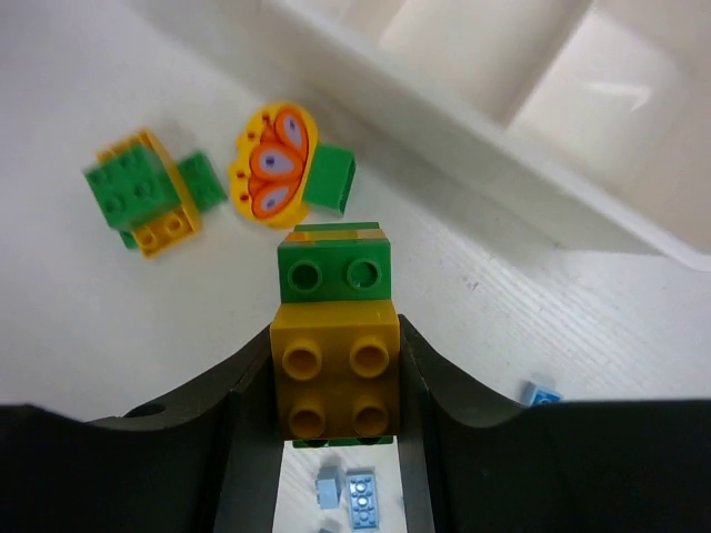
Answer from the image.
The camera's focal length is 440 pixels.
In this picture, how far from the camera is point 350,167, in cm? 22.3 centimetres
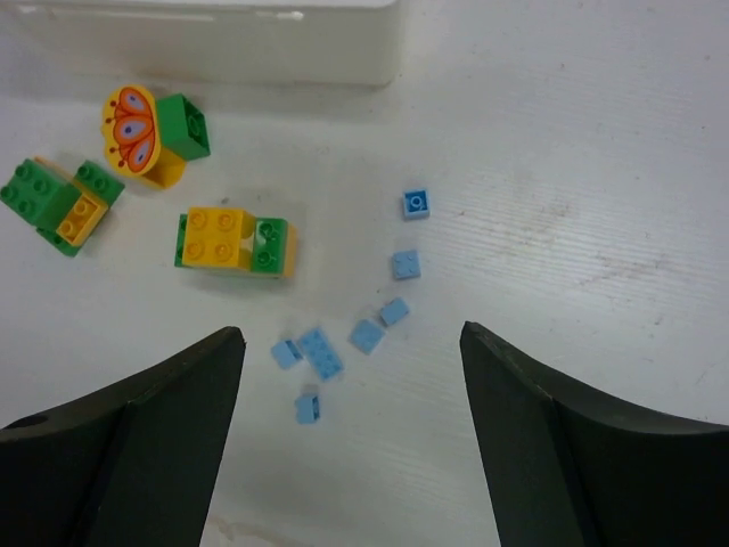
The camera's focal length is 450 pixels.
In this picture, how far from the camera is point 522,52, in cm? 29.6 centimetres
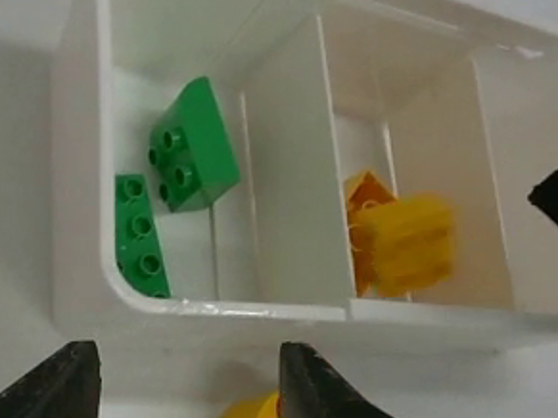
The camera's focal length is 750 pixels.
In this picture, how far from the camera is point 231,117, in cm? 35.3 centimetres
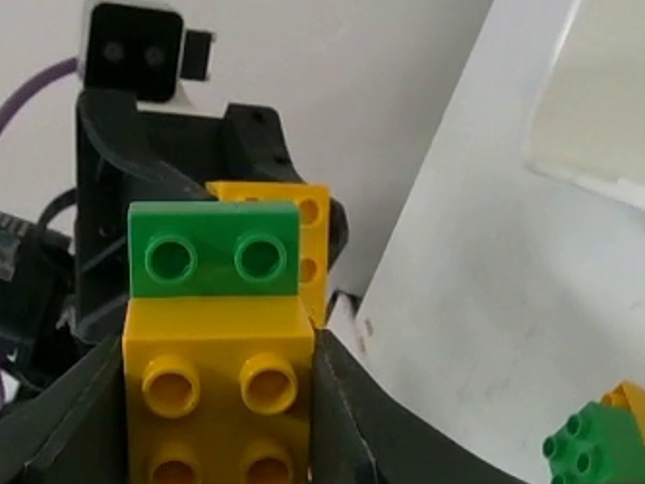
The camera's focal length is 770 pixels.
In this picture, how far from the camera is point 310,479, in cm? 12.8 centimetres
